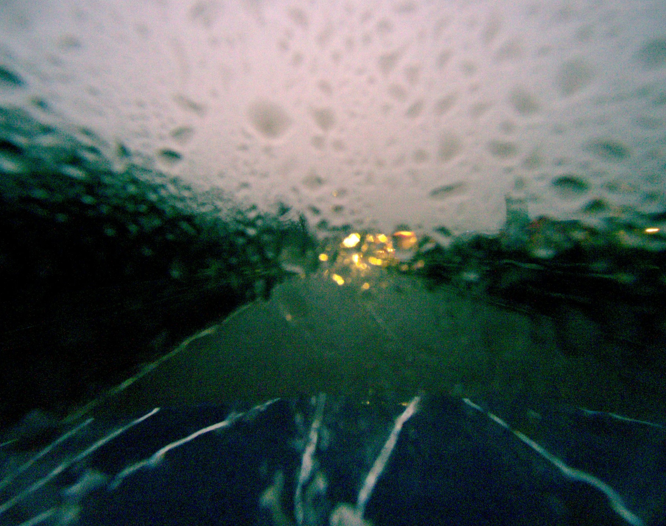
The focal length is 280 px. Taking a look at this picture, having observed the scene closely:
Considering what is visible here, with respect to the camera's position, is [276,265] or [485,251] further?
[276,265]

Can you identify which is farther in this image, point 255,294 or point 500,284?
point 255,294

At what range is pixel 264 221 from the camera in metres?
77.1

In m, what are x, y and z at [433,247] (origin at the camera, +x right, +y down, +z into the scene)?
(22.16, -3.49, 62.53)

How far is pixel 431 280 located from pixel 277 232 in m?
57.4

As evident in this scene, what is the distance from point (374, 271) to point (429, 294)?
14.8 meters

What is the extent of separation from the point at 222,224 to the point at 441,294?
197 feet

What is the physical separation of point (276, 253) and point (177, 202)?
2370 cm

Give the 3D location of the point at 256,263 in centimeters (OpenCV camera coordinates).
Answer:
(-1504, 12, 5434)

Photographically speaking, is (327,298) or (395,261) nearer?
(327,298)

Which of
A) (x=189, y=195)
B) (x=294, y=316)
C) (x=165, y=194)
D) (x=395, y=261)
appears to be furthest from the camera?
(x=189, y=195)

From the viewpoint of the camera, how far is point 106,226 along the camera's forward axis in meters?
33.7

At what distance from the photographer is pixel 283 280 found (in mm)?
17982

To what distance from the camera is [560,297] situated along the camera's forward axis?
719 centimetres

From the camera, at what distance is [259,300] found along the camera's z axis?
35.8 ft

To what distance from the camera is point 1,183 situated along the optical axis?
23.8m

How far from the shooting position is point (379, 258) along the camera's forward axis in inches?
1673

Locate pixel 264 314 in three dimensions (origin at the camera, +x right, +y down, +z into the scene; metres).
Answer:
(-2.02, 1.51, 8.11)

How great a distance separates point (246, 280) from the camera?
1148 cm

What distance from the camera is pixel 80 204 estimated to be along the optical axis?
27.3 metres

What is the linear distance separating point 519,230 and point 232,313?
83685mm

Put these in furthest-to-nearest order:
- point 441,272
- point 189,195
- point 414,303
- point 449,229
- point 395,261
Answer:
point 189,195, point 395,261, point 441,272, point 414,303, point 449,229

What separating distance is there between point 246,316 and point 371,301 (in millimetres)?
4361
